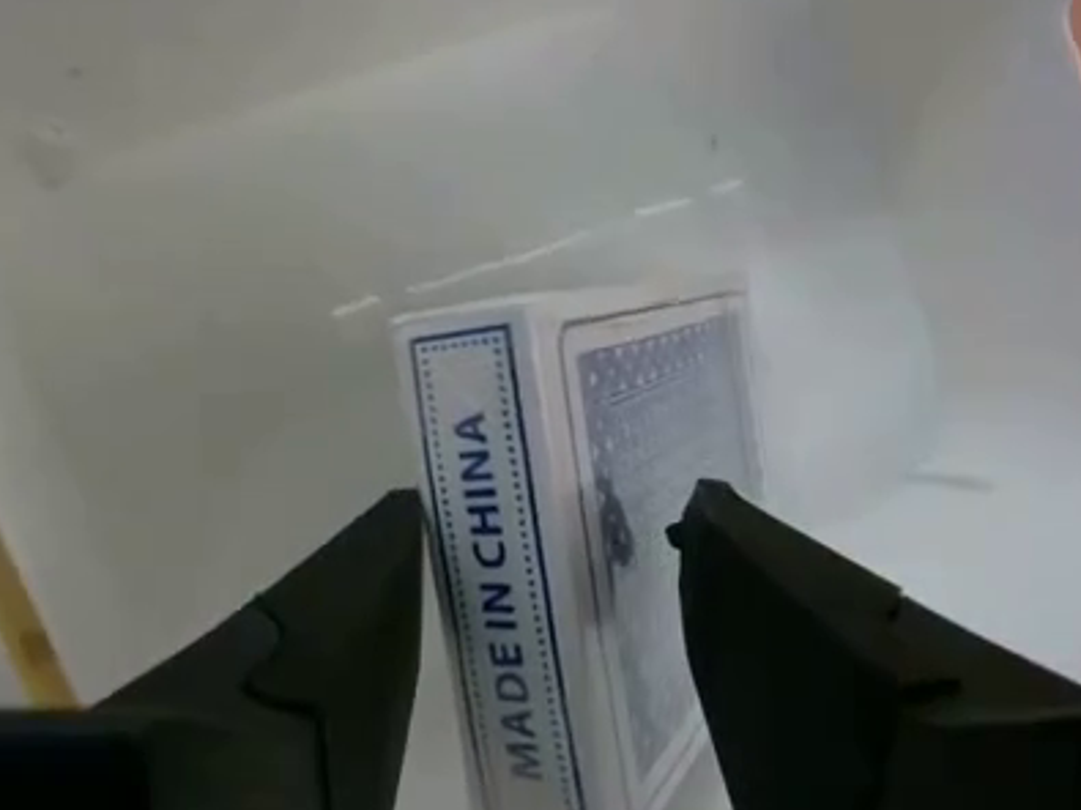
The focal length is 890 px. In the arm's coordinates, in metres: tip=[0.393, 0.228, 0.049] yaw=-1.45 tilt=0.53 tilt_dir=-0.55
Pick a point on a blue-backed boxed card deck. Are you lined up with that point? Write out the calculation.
Blue-backed boxed card deck: at (584, 524)
Spot straight below the gripper: (548, 522)
Error right in the picture ≈ 0.000 m
Error up in the picture ≈ 0.001 m
Picture right, in the arm's axes = (cos(yaw), sin(yaw)) = (cos(-1.45), sin(-1.45)) = (0.121, -0.993)
Picture up, in the arm's axes = (-sin(yaw), cos(yaw)) = (0.993, 0.121)
Move = error right * picture right + error up * picture up = 0.000 * (0.121, -0.993) + 0.001 * (0.993, 0.121) = (0.001, 0.000) m
Target = tip + move = (0.393, 0.228) + (0.001, 0.000) = (0.394, 0.228) m
Distance to move = sqrt(0.001^2 + 0.000^2) = 0.001 m
Lined up (within 0.02 m)? 0.001 < 0.02, so yes
